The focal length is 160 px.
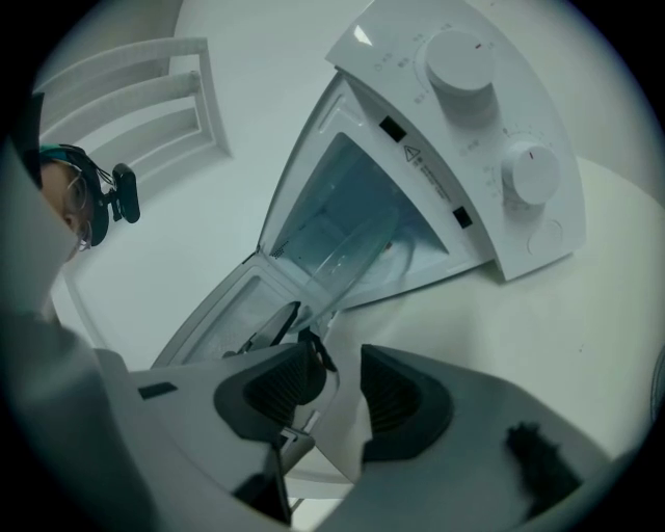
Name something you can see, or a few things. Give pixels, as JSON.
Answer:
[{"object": "white desk", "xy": [521, 343]}]

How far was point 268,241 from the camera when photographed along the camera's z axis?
290mm

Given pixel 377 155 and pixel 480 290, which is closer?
pixel 377 155

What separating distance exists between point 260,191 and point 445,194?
0.77m

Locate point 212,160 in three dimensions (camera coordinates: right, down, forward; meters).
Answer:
(-0.613, -0.530, 0.580)

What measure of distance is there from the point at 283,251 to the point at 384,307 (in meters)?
0.24

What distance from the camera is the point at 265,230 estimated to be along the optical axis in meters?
0.27

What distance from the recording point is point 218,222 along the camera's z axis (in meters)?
0.53

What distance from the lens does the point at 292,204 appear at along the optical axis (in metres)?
0.20

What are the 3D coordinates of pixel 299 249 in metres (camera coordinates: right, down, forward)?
(-0.087, -0.040, 0.381)

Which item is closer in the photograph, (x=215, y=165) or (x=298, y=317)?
(x=298, y=317)

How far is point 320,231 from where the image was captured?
1.487 ft

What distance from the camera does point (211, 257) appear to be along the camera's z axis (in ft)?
1.56

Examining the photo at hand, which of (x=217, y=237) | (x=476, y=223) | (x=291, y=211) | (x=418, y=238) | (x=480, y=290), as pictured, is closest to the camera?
(x=476, y=223)

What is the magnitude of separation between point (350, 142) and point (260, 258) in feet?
0.90

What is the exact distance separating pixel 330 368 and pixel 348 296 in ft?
0.56

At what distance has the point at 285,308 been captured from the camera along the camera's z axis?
19.6 centimetres

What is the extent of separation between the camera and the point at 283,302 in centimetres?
31.9
